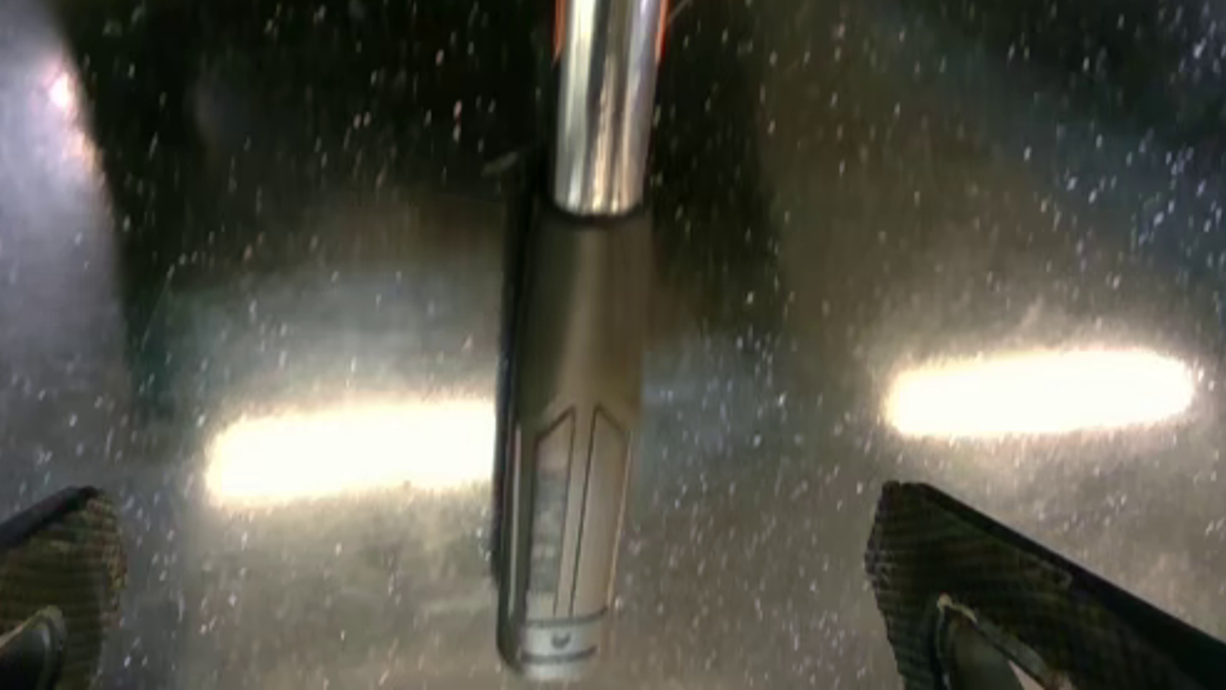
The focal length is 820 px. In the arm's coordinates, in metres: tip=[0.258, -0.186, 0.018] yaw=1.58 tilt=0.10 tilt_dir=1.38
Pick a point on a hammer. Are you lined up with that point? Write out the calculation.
Hammer: pixel (571, 414)
Spot straight below the gripper: (487, 382)
Error right in the picture: about 0.011 m
Error up in the picture: about 0.000 m
Picture right, in the arm's axes = (cos(yaw), sin(yaw)) = (cos(1.58), sin(1.58)) = (-0.009, 1.000)
Picture up, in the arm's axes = (-sin(yaw), cos(yaw)) = (-1.000, -0.009)
Move = error right * picture right + error up * picture up = 0.011 * (-0.009, 1.000) + 0.000 * (-1.000, -0.009) = (0.000, 0.011) m
New position = tip + move = (0.258, -0.186) + (0.000, 0.011) = (0.258, -0.175) m
Length of the move = sqrt(0.000^2 + 0.011^2) = 0.011 m
Lined up (within 0.02 m)? 0.011 < 0.02, so yes
